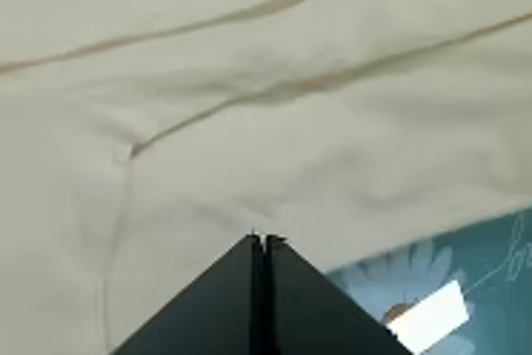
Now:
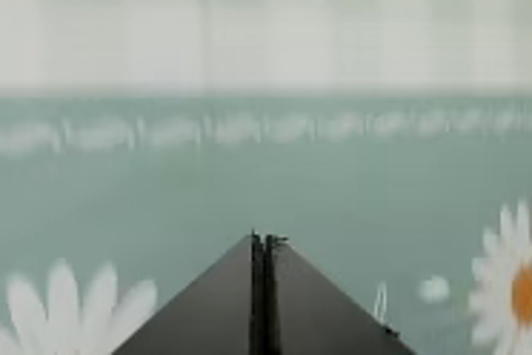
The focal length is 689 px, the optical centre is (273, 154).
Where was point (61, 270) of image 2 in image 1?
out of view
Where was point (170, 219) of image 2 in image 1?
out of view
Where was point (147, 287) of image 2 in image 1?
out of view
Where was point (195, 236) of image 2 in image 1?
out of view
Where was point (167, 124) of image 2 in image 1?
out of view
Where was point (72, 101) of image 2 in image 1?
out of view
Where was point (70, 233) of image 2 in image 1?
out of view
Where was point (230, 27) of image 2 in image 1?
out of view
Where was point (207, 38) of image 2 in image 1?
out of view
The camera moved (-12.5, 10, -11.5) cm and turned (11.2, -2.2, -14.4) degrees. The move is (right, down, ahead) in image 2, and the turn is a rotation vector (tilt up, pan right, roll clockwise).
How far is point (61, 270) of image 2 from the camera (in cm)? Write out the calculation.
In image 1: out of view, so can't triangulate
Estimated depth ≈ 30.1 cm
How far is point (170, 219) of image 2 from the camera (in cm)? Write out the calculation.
In image 1: out of view, so can't triangulate
Estimated depth ≈ 32.8 cm
